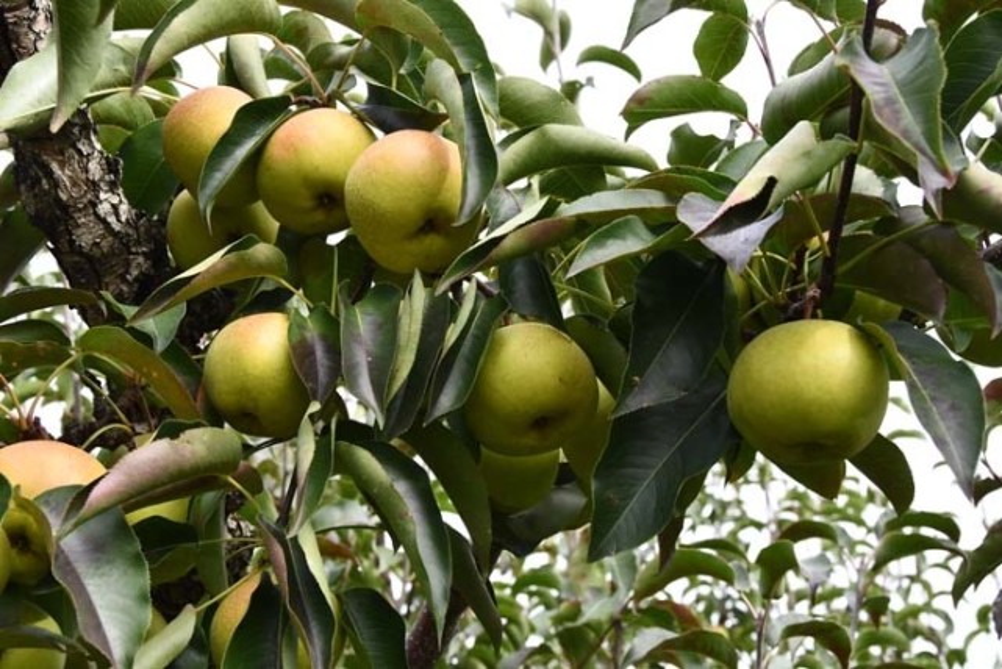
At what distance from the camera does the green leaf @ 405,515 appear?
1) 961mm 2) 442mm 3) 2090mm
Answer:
1
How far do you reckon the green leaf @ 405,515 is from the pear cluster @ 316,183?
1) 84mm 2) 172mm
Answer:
2
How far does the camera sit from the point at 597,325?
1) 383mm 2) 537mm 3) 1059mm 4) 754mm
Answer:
3
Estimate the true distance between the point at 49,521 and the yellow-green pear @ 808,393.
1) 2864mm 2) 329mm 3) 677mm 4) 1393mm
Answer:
2
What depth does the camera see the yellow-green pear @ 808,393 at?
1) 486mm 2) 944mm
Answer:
2
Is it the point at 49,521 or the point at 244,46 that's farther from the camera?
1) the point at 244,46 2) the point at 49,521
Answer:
1
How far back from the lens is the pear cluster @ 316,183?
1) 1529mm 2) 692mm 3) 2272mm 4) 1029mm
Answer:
4
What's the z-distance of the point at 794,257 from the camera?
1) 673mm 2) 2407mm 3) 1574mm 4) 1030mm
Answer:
4
